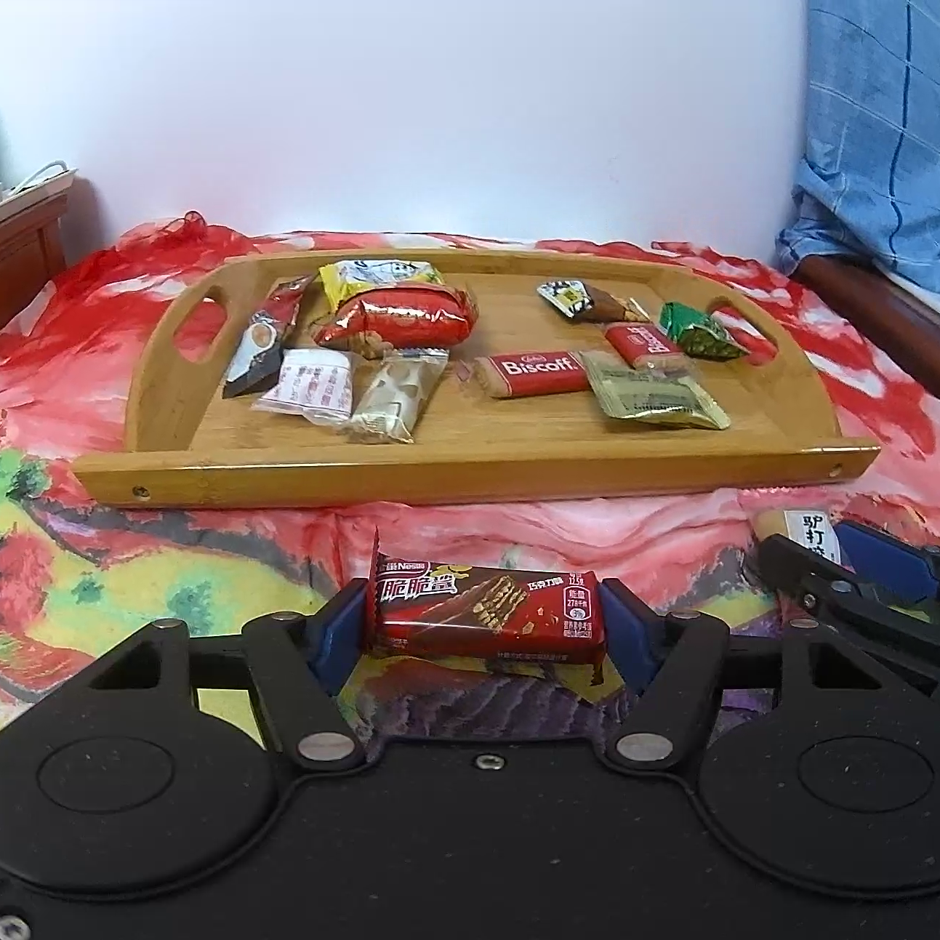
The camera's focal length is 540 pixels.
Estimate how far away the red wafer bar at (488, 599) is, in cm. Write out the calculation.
Physical size ≈ 2.4 cm
Edge pixels: (483, 657), (491, 567)
Size in the image = √((491 − 483)² + (657 − 567)²) = 90 px
Depth = focal length × physical size / size in the image = 540 × 2.4 / 90 = 14.4 cm
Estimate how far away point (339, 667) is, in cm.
10.7
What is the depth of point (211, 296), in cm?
30.2
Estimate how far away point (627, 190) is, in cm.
61.2
